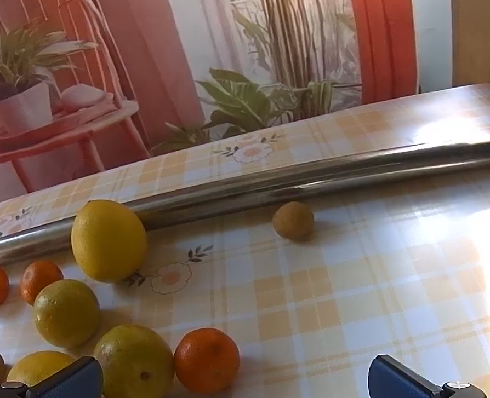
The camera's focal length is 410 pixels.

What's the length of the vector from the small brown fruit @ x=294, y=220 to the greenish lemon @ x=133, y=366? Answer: ~144 mm
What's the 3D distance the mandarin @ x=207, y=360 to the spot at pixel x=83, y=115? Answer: ~630 mm
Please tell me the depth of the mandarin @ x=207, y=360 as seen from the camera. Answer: ~196 mm
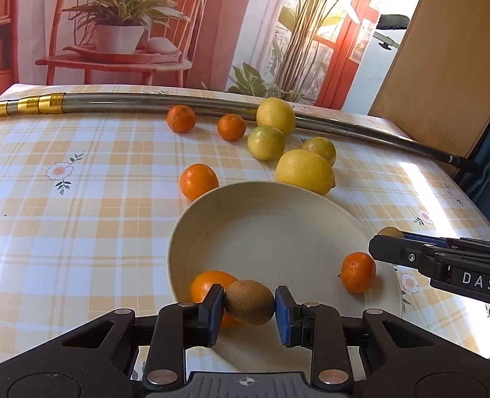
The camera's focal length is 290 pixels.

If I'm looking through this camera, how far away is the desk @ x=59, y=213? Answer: ~223 mm
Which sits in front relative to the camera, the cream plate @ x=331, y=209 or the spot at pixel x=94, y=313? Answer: the spot at pixel x=94, y=313
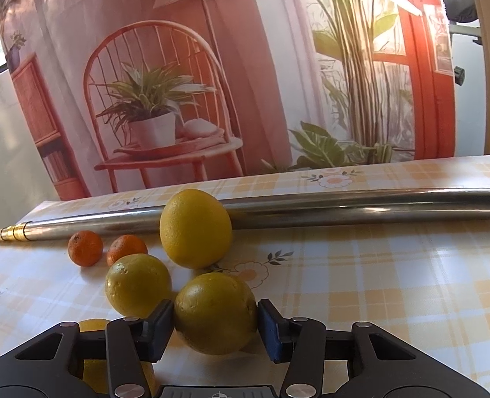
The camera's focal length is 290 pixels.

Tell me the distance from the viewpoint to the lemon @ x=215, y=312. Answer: ~117 mm
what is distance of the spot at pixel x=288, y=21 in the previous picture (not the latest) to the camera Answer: ~686 mm
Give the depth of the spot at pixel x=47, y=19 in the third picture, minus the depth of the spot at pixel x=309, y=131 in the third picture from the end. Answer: 160 mm
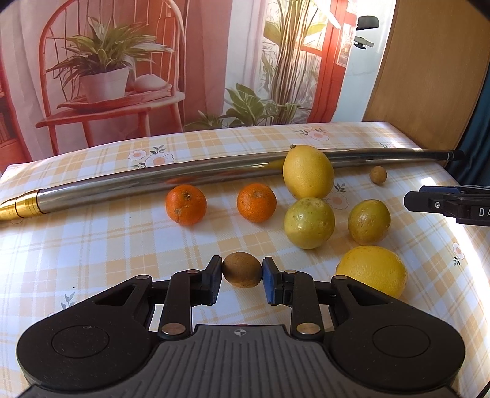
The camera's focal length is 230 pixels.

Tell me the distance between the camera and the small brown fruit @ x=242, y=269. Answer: ~135 mm
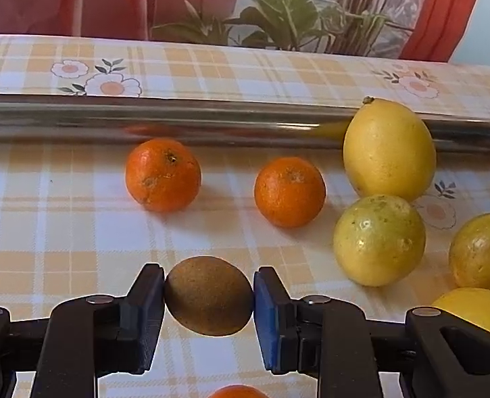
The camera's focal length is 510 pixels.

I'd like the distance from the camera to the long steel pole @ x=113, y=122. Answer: ~269 mm
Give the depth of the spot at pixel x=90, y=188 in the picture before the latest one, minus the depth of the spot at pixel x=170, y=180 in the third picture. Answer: -561 mm
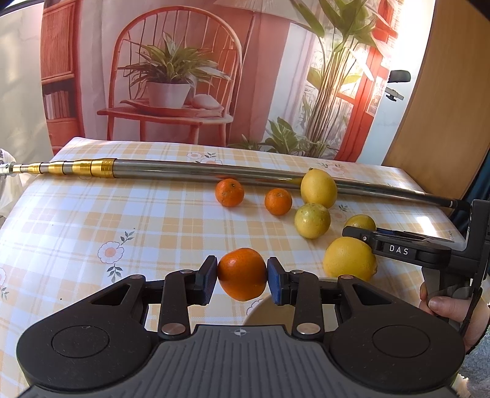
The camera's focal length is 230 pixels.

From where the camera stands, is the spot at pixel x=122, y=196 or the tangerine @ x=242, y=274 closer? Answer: the tangerine @ x=242, y=274
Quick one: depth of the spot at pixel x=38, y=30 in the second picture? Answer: ~542 mm
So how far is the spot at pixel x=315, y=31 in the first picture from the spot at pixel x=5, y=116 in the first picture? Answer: ~583 mm
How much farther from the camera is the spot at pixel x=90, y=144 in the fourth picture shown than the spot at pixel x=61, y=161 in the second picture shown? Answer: 286 mm
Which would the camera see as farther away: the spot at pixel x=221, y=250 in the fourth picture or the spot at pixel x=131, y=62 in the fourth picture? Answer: the spot at pixel x=131, y=62 in the fourth picture
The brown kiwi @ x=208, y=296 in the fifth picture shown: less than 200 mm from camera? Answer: yes
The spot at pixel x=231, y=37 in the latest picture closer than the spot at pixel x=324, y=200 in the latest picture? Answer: no
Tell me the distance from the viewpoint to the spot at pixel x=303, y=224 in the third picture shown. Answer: ~235 mm
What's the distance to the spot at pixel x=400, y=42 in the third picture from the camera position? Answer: ~452 mm
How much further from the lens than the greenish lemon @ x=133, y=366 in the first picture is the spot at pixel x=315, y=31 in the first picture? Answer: ~426 mm
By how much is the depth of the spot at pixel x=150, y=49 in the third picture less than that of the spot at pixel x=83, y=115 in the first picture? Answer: 116 mm
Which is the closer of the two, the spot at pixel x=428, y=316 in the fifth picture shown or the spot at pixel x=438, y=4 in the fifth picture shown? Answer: the spot at pixel x=428, y=316 in the fifth picture shown
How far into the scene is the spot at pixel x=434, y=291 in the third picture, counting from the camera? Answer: ~151 mm
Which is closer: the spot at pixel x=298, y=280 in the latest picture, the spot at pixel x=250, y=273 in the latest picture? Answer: the spot at pixel x=298, y=280 in the latest picture
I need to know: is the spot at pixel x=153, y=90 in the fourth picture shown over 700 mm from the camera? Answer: no
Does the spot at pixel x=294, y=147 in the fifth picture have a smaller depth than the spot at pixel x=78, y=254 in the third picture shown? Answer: no
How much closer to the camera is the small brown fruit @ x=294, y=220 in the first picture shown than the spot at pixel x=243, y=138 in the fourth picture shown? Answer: 60 mm
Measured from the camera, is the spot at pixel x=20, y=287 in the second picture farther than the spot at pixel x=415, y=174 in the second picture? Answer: no
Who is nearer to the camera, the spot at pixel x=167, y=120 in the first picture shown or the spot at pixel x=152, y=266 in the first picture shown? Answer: the spot at pixel x=152, y=266 in the first picture shown
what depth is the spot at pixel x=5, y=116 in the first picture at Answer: ~694 mm
